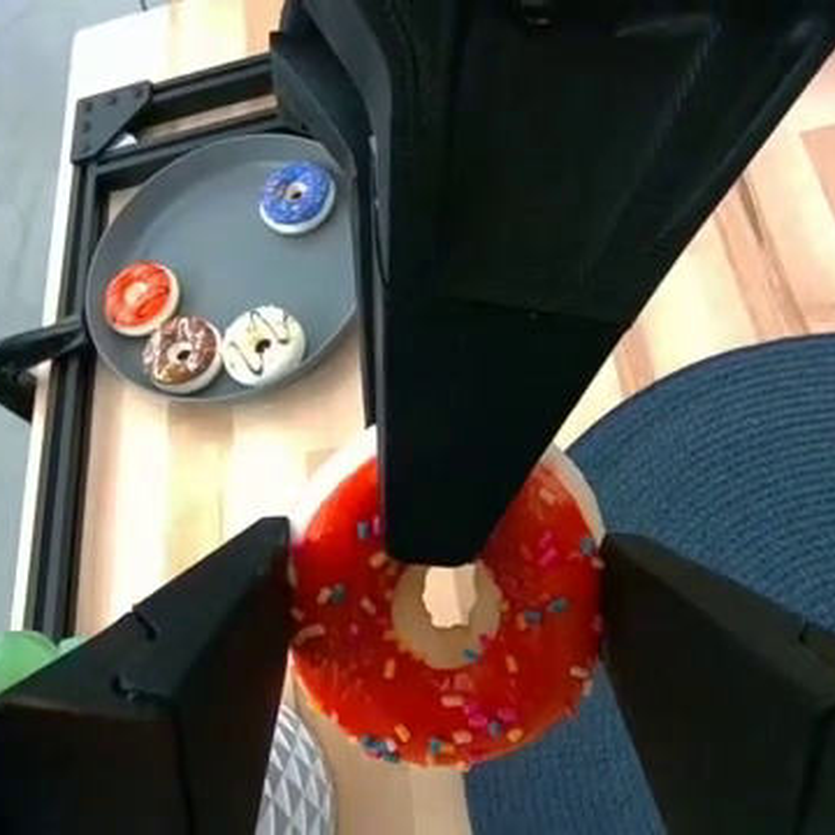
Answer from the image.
Is a left pan the correct fix for the grey plate near column 193, row 228 being off-centre? Answer: Yes
Would the blue donut near column 295, row 205 need a longer hook than the small red-frosted donut near column 446, row 694 to pull it in to the camera? Answer: Yes
Which arrow key, left or right, moves a cursor on this image from the small red-frosted donut near column 446, row 694 toward the blue donut near column 295, row 205? Answer: Left
If x increases rightward in the image, is the image x of the small red-frosted donut near column 446, row 694 minus the image x of the blue donut near column 295, row 205 negative or positive? Answer: Positive
